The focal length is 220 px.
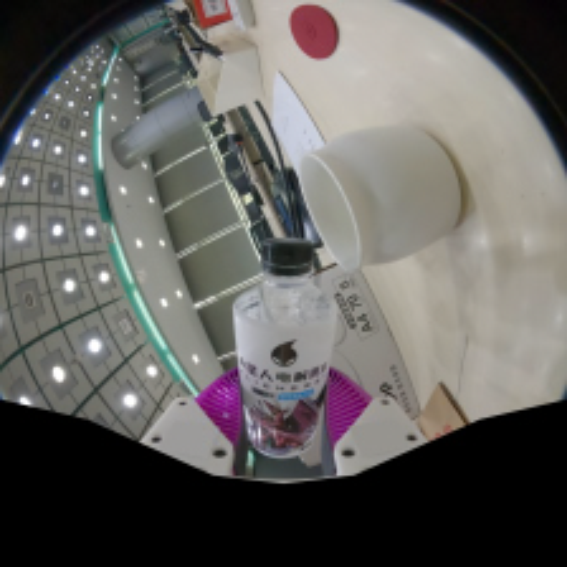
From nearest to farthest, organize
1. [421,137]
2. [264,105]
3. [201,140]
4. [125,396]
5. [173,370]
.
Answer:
[421,137], [264,105], [125,396], [173,370], [201,140]

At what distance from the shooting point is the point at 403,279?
0.229 m

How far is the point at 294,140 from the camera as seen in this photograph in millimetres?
345

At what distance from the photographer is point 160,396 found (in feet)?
7.848

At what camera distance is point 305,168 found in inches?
5.28

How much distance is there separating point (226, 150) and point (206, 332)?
184.03 inches

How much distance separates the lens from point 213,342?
5.158 meters

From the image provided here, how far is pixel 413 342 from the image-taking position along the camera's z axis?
25.4 centimetres

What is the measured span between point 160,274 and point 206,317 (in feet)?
5.389

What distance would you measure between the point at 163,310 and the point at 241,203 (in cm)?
303.6

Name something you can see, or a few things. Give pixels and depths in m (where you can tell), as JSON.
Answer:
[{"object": "green-lit band", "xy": [99, 135]}, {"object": "clear plastic water bottle", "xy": [292, 355]}, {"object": "large white cup", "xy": [386, 178], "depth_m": 0.090}]

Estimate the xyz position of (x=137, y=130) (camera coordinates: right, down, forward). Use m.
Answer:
(-2.972, -3.074, 2.813)

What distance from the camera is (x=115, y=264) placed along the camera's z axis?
2585 mm

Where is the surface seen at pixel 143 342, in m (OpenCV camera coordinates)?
(-2.037, 0.870, 2.607)

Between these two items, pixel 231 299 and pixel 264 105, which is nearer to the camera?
pixel 264 105

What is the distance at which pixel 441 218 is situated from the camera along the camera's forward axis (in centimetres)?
9.9

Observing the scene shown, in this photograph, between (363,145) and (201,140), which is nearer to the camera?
(363,145)

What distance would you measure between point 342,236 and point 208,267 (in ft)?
17.376
